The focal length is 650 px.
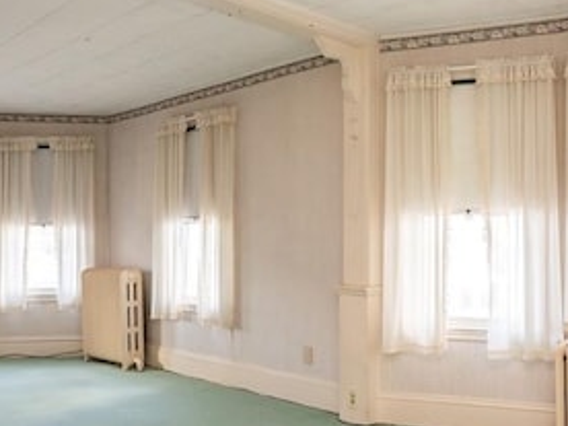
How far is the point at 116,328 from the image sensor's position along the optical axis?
654 cm

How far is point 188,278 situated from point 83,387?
4.23 ft

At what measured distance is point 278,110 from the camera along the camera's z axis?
5298mm

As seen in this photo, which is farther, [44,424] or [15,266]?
[15,266]

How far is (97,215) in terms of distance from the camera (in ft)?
24.0

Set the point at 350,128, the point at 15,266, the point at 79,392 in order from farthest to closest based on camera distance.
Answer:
the point at 15,266 → the point at 79,392 → the point at 350,128

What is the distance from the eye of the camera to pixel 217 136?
5.79 meters

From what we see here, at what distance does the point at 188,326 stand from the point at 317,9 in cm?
340

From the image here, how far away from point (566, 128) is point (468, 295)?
4.00 ft

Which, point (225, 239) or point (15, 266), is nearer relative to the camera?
point (225, 239)

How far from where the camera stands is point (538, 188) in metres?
3.80

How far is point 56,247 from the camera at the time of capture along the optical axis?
7239 mm

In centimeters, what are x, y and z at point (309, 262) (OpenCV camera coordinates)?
(21, 39, 500)

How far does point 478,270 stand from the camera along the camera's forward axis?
409cm

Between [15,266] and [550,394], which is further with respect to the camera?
[15,266]

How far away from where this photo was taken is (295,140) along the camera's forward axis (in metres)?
5.14

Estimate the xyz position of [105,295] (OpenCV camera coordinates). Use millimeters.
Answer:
(-1776, 843, 6678)

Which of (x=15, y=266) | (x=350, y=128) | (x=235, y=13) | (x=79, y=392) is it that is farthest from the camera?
(x=15, y=266)

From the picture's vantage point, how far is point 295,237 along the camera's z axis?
16.8 ft

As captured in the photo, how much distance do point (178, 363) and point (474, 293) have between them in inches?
126

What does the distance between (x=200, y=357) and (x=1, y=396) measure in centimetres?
163

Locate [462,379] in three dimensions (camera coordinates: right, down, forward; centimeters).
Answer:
(116, 109, 407)

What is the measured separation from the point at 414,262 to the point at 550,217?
35.4 inches
